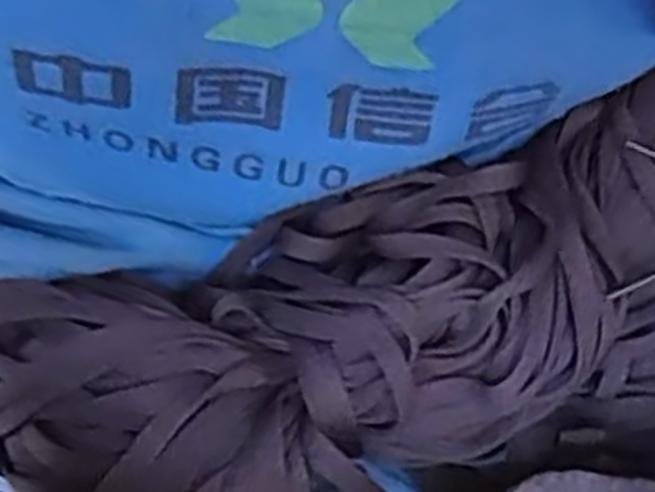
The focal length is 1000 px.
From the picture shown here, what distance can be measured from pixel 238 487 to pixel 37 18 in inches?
5.13

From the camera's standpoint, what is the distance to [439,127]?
11.14 inches

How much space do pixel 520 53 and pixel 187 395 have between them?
0.13 metres

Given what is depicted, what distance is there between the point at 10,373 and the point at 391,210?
0.393 feet

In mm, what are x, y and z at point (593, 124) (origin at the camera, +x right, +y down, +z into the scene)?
(89, -41, 325)

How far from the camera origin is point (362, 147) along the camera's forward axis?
0.934 feet

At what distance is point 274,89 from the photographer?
0.27m

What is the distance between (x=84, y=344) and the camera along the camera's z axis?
0.29m

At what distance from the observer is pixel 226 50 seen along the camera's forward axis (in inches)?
10.24

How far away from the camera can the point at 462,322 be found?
0.954ft

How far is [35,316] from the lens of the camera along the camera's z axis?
29.7 centimetres

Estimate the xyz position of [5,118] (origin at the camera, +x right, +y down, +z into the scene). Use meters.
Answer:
(-0.088, -0.036, 0.290)

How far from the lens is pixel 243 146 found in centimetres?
28.3

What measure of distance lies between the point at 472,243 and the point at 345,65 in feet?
0.22

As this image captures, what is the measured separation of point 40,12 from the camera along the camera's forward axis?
9.83 inches

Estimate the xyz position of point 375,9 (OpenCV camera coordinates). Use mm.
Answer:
(12, -58, 242)

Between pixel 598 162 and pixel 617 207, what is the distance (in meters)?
0.02
